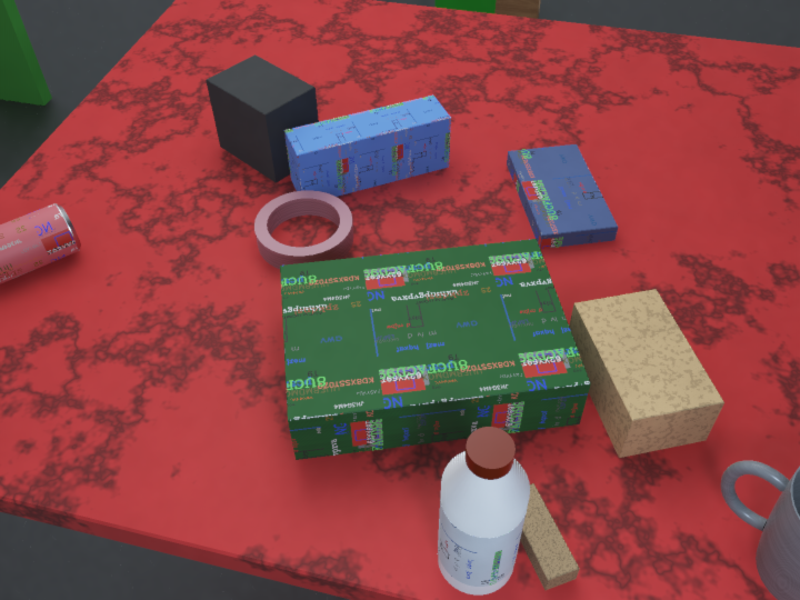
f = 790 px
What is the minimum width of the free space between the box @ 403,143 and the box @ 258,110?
approximately 0.8 centimetres
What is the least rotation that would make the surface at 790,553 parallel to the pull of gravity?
approximately 2°
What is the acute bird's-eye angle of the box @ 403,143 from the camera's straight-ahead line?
approximately 69°
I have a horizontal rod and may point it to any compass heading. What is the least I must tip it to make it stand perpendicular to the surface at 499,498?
approximately 28°
